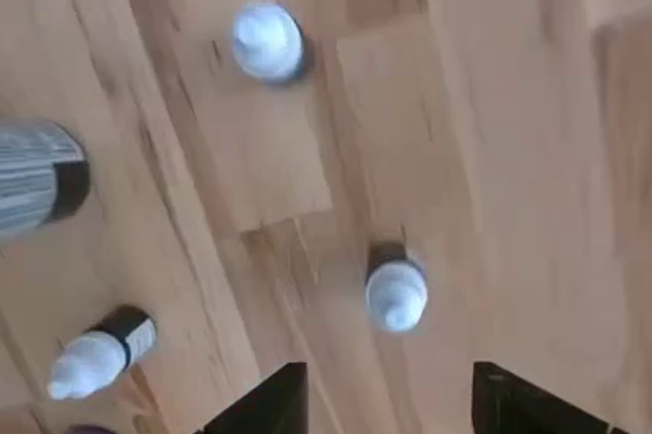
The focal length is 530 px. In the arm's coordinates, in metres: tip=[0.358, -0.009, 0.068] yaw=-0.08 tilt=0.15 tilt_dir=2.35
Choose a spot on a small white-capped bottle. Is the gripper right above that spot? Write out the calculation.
Small white-capped bottle: at (395, 283)
Spot straight below the gripper: (399, 326)
Error right in the image ≈ -0.002 m
Error up in the image ≈ 0.011 m
Image right, in the arm's axes = (cos(yaw), sin(yaw)) = (cos(-0.08), sin(-0.08)) = (0.997, -0.080)
Image up, in the arm's axes = (-sin(yaw), cos(yaw)) = (0.080, 0.997)
Move = error right × image right + error up × image up = -0.002 × (0.997, -0.080) + 0.011 × (0.080, 0.997) = (-0.001, 0.011) m
New position = tip + move = (0.358, -0.009) + (-0.001, 0.011) = (0.357, 0.002) m
Length of the move = √((-0.001)² + 0.011²) = 0.011 m
Lined up (within 0.02 m)? 0.011 < 0.02, so yes
